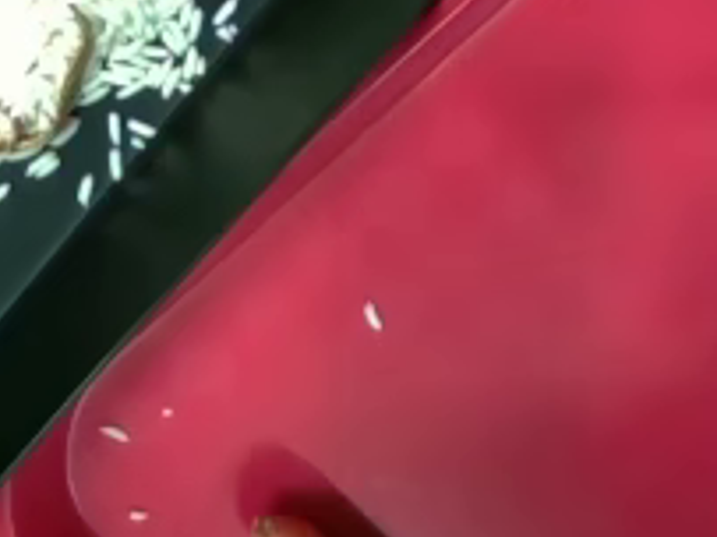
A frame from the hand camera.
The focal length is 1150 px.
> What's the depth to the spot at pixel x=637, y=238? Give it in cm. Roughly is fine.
24 cm
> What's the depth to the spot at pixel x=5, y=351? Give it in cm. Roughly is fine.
22 cm
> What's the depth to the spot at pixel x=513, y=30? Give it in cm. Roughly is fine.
22 cm
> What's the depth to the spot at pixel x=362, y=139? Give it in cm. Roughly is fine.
22 cm
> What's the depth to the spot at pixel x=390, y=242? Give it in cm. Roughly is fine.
23 cm
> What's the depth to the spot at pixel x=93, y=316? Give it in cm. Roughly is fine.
21 cm
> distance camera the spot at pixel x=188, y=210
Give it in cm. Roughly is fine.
20 cm
